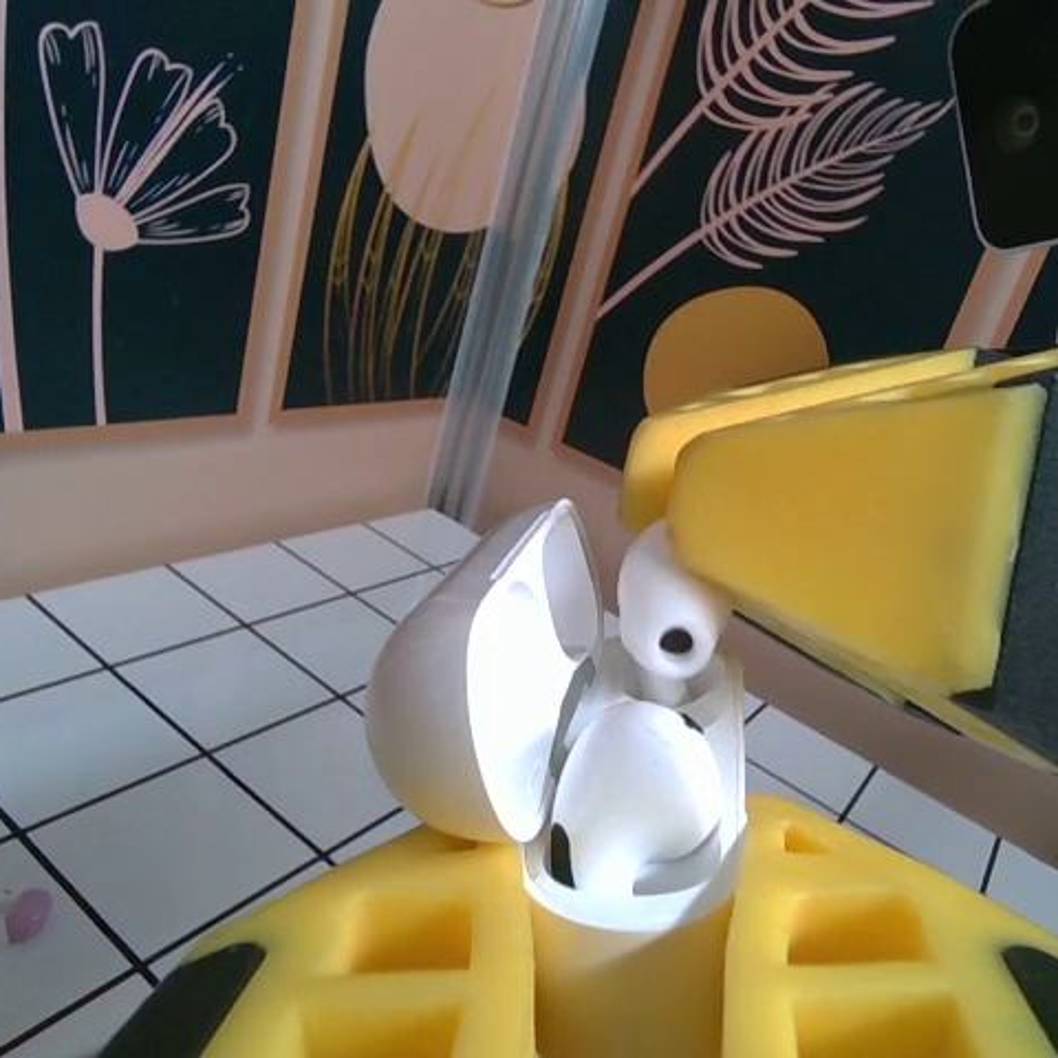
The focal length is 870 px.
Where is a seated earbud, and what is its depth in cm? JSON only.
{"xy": [635, 810], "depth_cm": 7.5}
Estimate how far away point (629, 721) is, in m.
0.076
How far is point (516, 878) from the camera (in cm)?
7.1
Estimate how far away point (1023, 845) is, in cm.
70.8
